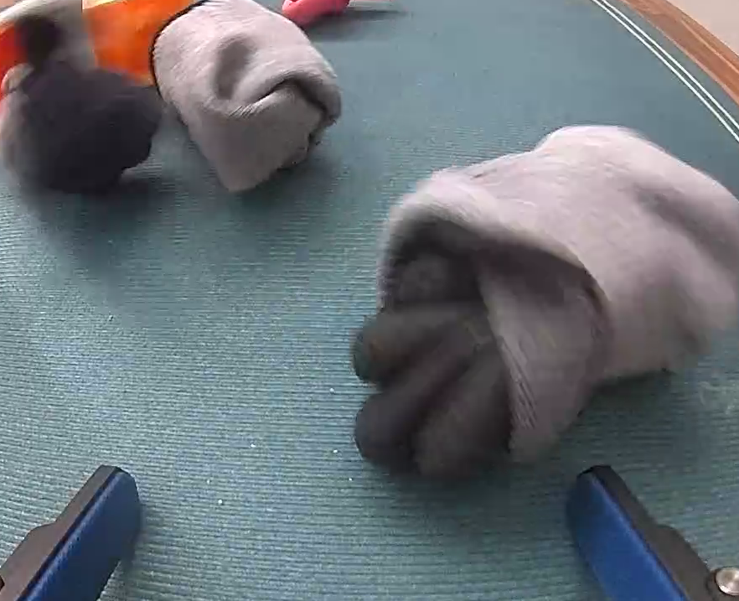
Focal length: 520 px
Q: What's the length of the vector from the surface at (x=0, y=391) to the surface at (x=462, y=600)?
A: approx 5.6 in
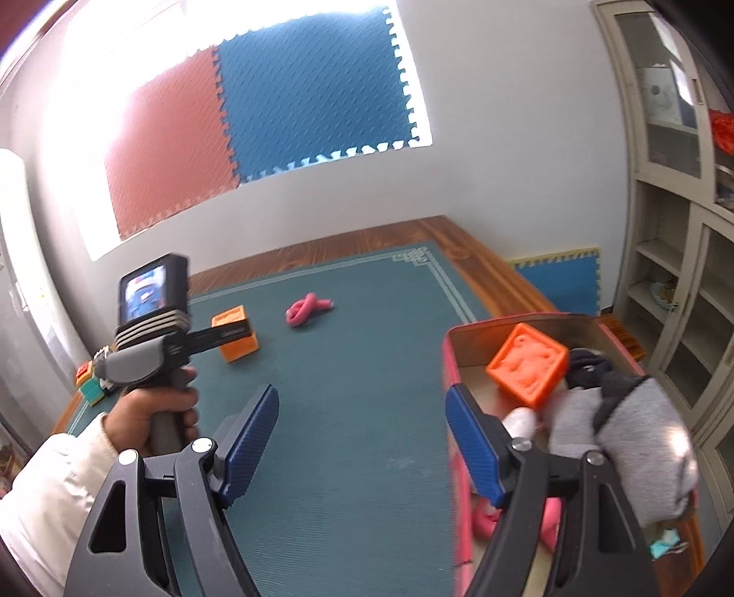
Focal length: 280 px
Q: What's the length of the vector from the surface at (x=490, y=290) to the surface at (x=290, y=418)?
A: approx 13.5 in
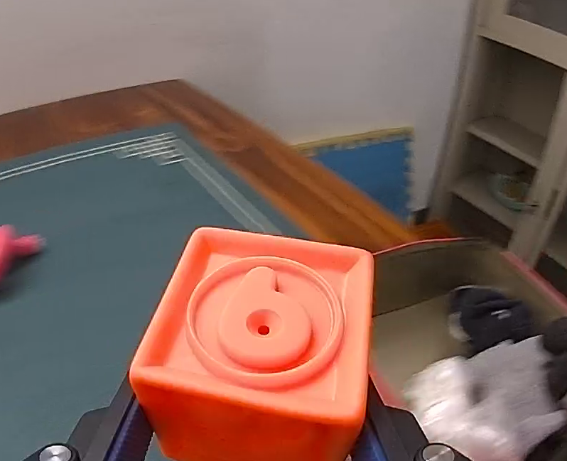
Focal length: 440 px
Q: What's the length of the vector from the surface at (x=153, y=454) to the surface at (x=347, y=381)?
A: approx 6.9 in
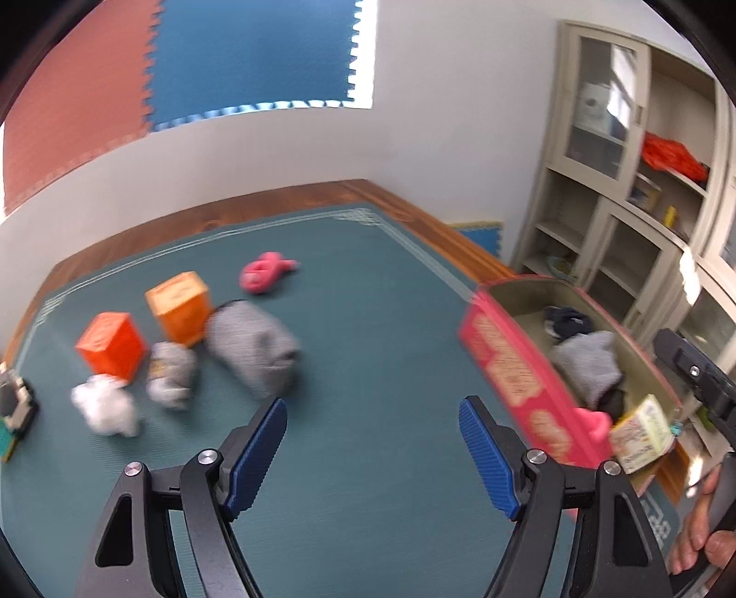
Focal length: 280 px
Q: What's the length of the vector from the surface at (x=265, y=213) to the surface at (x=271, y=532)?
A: approx 22.1 in
